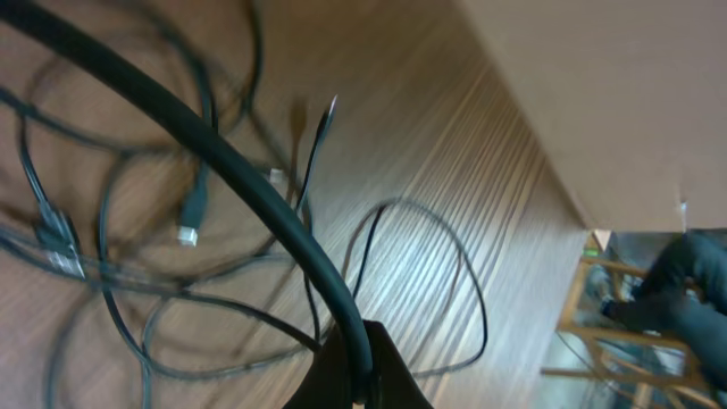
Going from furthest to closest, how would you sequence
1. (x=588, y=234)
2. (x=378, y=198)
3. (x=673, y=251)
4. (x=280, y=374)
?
(x=673, y=251) → (x=588, y=234) → (x=378, y=198) → (x=280, y=374)

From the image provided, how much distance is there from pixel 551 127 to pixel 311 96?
0.989ft

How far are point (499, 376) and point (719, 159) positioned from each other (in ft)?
0.990

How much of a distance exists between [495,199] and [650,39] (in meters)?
0.189

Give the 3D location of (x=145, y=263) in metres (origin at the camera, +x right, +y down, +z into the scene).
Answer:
(-0.115, 0.032, 0.197)

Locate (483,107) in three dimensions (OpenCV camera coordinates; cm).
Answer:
(12.7, -9.9, 38.0)

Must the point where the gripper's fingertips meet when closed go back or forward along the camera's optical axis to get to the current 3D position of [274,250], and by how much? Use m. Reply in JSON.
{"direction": "forward", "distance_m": 0.145}

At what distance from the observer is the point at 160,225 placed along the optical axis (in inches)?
7.99

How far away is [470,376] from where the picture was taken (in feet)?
1.132

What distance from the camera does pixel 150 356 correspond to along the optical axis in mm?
196

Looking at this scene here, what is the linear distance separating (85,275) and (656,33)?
0.447m

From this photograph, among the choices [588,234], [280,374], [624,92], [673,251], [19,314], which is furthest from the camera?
[673,251]

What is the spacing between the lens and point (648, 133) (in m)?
0.372

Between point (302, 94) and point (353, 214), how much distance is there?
94 millimetres

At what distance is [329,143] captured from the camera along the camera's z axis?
270 mm

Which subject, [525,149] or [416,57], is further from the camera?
[525,149]

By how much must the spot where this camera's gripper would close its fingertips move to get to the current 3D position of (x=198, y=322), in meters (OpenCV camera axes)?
(-0.093, 0.033, 0.116)

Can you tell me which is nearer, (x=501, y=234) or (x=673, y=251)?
(x=501, y=234)

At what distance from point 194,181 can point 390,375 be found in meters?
0.186

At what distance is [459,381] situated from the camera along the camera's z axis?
1.100 ft

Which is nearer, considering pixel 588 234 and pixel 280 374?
pixel 280 374

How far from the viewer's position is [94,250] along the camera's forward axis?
7.27 inches

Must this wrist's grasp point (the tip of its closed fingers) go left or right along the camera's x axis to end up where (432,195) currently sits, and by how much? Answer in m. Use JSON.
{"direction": "right", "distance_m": 0.064}

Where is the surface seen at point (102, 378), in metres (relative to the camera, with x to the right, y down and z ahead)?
(-0.129, 0.088, 0.183)

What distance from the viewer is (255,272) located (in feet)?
0.760

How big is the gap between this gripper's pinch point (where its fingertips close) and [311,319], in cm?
16.7

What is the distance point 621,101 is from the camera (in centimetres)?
36.4
